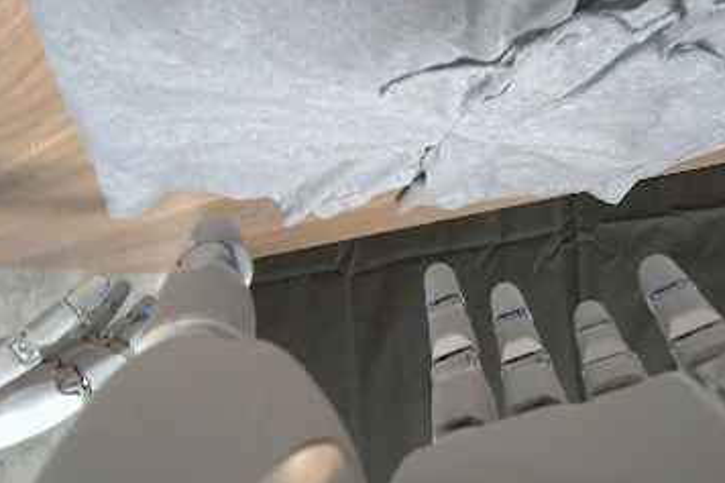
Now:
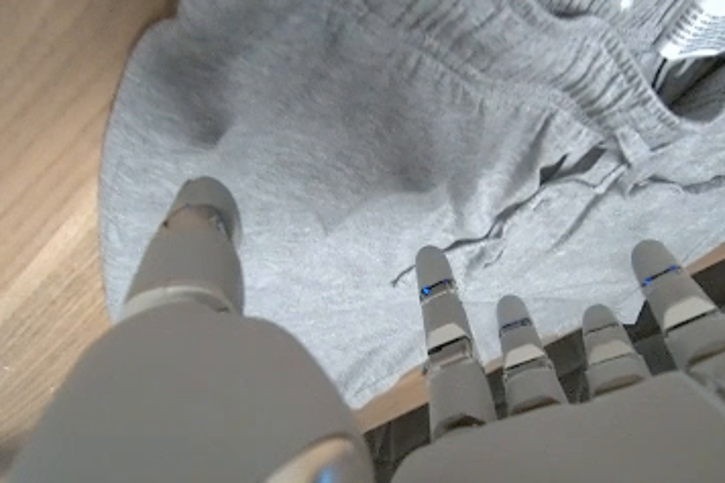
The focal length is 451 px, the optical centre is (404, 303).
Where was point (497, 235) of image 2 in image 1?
[509, 63]
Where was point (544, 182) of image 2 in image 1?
[580, 9]
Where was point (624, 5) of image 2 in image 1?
out of view
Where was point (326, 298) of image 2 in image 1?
[303, 86]
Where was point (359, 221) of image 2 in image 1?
out of view
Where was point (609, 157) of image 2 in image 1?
out of view
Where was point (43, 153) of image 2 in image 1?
out of view
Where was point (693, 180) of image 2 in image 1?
out of view
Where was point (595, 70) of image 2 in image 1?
out of view
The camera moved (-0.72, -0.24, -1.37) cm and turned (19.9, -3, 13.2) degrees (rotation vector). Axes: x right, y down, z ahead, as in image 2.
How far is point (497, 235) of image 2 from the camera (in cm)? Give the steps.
Match in image 1: (509, 63)
Lens distortion: small, but non-square pixels can throw off triangulation
Estimated depth ~ 29.9 cm
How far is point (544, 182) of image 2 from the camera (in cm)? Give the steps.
Match in image 1: (580, 9)
Lens distortion: small, but non-square pixels can throw off triangulation
Estimated depth ~ 27.3 cm
